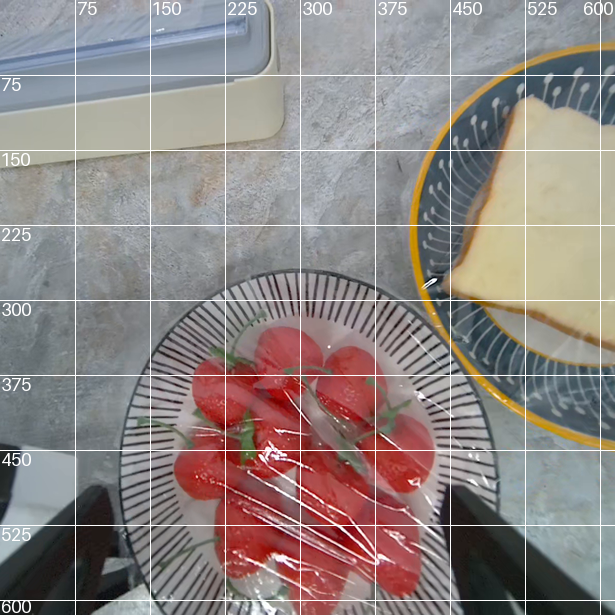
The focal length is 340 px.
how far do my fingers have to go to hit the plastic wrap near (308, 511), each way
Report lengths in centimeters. In the end effector's own frame, reaching the plastic wrap near (308, 511) takes a move of 1.2 cm to the right, 8.9 cm down and 5.9 cm forward.
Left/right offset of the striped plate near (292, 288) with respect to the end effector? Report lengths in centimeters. To line the gripper up with the striped plate near (292, 288), it needs to move 0.4 cm to the right.
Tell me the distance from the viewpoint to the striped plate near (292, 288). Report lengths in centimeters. The range from the camera to the striped plate near (292, 288) is 20.8 cm.
